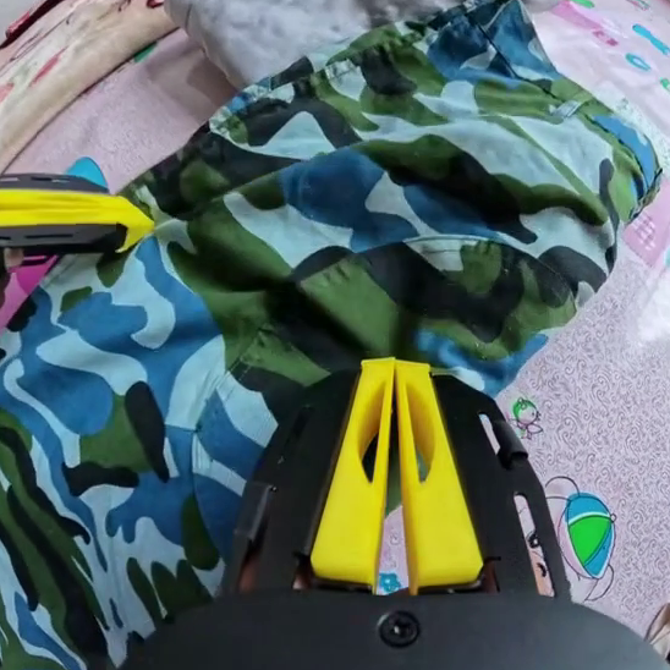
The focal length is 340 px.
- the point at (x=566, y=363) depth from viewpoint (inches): 9.3
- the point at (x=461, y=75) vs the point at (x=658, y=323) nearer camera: point at (x=658, y=323)
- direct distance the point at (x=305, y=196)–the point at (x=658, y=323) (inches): 13.3
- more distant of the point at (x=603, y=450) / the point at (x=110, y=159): point at (x=110, y=159)
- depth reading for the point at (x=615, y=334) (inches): 9.3
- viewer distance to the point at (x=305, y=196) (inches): 9.6
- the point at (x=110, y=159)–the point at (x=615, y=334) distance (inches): 22.5
